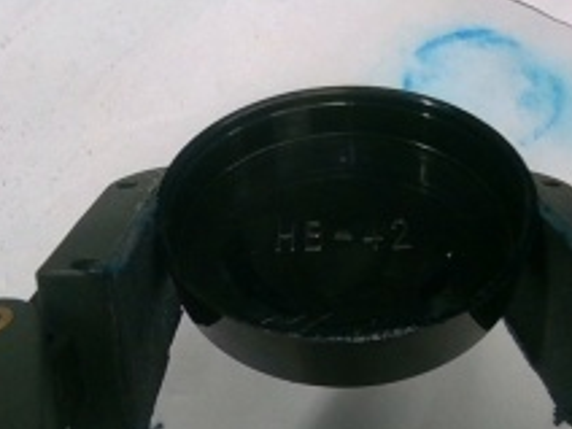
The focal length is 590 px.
Operator: From where this photo was taken, how far away is the stain at pixel (481, 71)?
Robot: 17.5 cm.
Operator: Give the depth of the round black cap at pixel (346, 217) relative to the camera.
Robot: 10.5 cm.
Operator: How far is the stain at pixel (481, 71) away from the round black cap at pixel (346, 217)?
Robot: 9.5 cm.
Operator: Quick check: how far is the point at (165, 47) from the point at (519, 128)?
Robot: 11.8 cm.
Operator: Please report the distance between the lens and the point at (174, 227).
Robot: 9.4 cm.
Operator: dist the point at (419, 422) to the point at (403, 165)?
Robot: 5.7 cm.
Operator: How far off is the point at (403, 165) from whoever took this picture?
Robot: 10.8 cm.
Operator: Distance of the point at (165, 47) from camera < 15 cm?
Robot: No.
